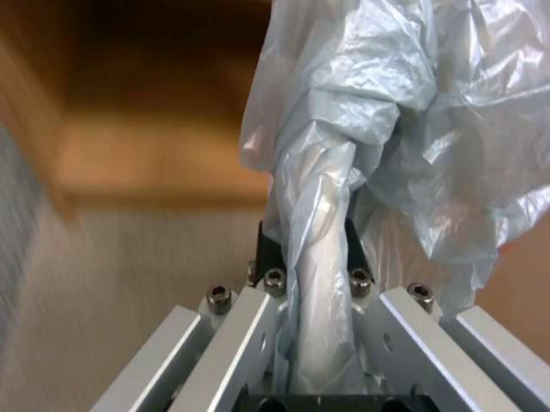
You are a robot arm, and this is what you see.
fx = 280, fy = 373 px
Along the viewing direction, how far away is the spot at pixel (81,140)?
[1] 0.644 m
[2] 0.334 m
[3] 0.173 m
2
What depth would a depth sensor at the camera report for the spot at pixel (96,286)?
[1] 0.341 m
[2] 0.124 m
[3] 0.206 m
1
Is the spot at pixel (70,133) nearer to the point the photo was taken from than the spot at pixel (219,78)?
[1] Yes
[2] No
1
I'd like to know the distance between the spot at pixel (219,78) and the spot at pixel (36,375).
[1] 0.740 m
[2] 0.514 m
[3] 0.358 m
[4] 0.249 m
3
Looking at this photo, what's the depth of the spot at pixel (223,228)?
[1] 0.249 m
[2] 0.402 m
2
